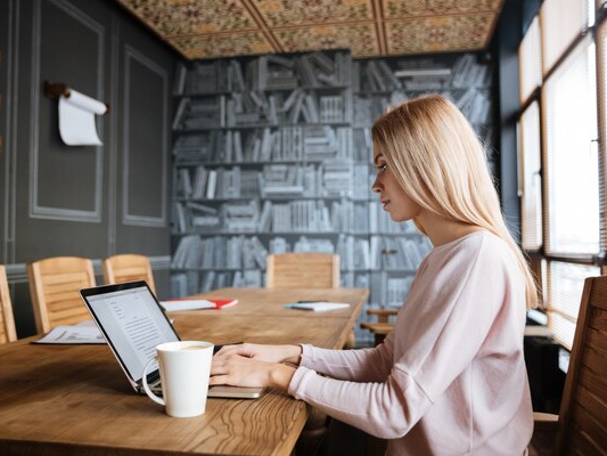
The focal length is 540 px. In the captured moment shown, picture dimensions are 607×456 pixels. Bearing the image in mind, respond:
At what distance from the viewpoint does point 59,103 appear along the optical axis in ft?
11.1

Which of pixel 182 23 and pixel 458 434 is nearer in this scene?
pixel 458 434

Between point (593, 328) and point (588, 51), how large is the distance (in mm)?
2157

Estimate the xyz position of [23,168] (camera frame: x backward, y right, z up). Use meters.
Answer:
(-3.18, -1.67, 0.36)

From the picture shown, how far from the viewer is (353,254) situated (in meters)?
4.99

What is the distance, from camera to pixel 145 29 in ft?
15.0

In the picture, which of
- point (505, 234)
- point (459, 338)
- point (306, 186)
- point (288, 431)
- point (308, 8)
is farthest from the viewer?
point (306, 186)

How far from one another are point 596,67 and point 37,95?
309 cm

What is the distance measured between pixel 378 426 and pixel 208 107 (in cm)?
469

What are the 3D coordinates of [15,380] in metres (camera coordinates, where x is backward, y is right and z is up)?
(-1.02, -0.55, -0.29)

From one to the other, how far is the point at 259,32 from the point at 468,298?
4103mm

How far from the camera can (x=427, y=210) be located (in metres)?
1.09

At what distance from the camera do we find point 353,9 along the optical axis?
162 inches

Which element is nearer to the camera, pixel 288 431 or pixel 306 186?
pixel 288 431

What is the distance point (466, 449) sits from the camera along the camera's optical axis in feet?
3.10

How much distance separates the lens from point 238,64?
5.13 metres

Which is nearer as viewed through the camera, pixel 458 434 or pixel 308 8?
pixel 458 434

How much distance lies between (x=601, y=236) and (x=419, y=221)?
1629mm

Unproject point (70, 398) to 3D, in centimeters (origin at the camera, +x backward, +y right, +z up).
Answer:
(-90, -39, -29)

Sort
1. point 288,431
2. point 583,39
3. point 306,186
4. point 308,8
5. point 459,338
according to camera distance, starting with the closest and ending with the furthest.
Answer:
point 288,431 → point 459,338 → point 583,39 → point 308,8 → point 306,186

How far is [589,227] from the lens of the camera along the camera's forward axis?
267 cm

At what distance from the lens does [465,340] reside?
2.94 feet

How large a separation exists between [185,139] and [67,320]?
131 inches
